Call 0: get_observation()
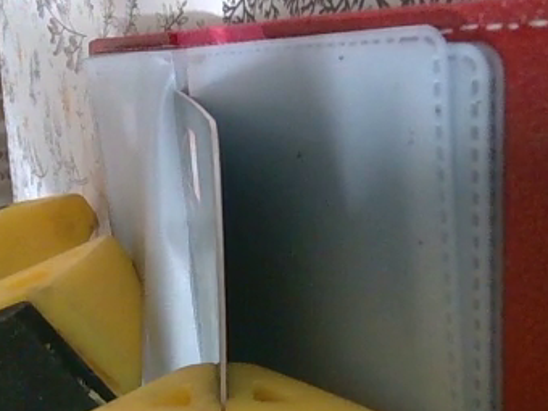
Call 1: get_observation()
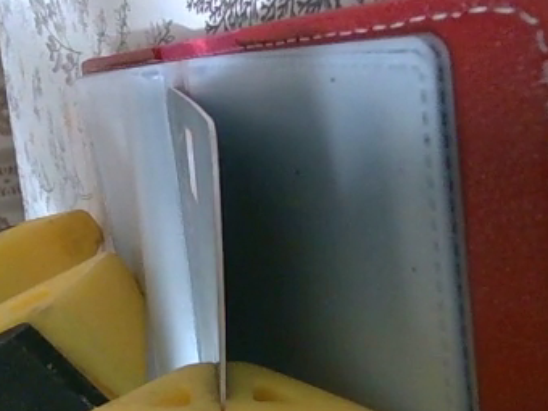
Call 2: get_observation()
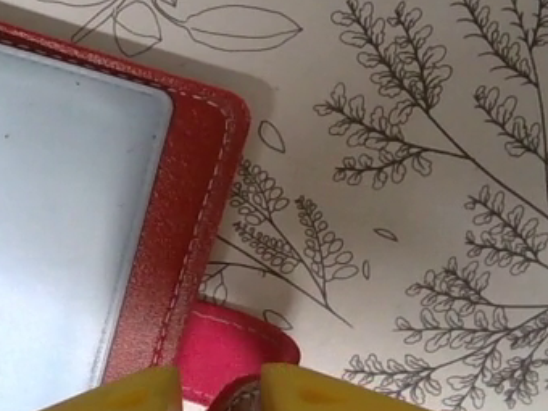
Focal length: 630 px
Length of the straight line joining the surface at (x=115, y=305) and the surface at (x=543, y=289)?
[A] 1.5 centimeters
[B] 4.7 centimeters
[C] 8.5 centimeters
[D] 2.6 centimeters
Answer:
C
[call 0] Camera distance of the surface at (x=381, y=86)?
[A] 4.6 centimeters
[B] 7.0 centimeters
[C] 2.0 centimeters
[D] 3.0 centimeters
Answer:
B
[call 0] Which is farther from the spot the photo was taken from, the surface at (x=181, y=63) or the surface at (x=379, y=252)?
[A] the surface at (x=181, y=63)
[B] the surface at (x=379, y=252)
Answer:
A
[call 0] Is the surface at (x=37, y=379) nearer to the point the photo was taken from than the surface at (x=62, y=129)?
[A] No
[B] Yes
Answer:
B
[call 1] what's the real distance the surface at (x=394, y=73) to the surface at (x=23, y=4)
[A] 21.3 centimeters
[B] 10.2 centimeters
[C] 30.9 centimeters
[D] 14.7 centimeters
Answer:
C
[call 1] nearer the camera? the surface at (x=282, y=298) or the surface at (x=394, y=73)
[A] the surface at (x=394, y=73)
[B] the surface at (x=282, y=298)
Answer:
A
